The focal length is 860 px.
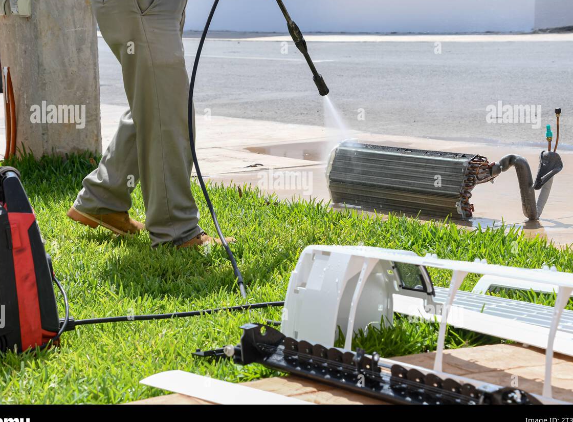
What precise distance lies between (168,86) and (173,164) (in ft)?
1.27

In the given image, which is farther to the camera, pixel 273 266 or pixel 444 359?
pixel 273 266

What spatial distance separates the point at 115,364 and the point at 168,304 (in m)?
0.64

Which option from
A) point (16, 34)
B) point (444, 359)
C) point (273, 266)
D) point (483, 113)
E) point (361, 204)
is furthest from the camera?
point (483, 113)

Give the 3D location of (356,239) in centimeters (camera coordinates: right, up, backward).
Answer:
(36, -15, -441)

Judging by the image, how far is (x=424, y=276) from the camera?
3.07 metres

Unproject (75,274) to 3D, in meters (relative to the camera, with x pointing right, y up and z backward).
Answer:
(-0.95, -0.29, -3.90)

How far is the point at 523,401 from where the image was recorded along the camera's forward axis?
2145 mm

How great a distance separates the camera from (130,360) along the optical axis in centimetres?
292

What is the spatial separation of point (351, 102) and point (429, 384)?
9.05m

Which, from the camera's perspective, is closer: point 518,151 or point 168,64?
point 168,64

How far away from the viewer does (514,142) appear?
777 centimetres

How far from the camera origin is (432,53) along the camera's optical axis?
62.9ft

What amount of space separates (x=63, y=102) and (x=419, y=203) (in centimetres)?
290

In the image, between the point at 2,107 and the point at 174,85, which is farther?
the point at 2,107

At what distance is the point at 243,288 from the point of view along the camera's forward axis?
3.63 metres

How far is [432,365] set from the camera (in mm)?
2903

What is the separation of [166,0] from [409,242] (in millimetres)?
1678

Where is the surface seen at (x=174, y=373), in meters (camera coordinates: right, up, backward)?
(-0.35, -0.51, -2.73)

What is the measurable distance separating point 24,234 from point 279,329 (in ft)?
3.11

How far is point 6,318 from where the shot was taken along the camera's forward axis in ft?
9.42

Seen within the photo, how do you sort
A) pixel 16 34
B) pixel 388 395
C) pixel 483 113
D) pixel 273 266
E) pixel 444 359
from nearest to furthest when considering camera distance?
pixel 388 395
pixel 444 359
pixel 273 266
pixel 16 34
pixel 483 113

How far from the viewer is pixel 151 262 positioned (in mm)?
4063
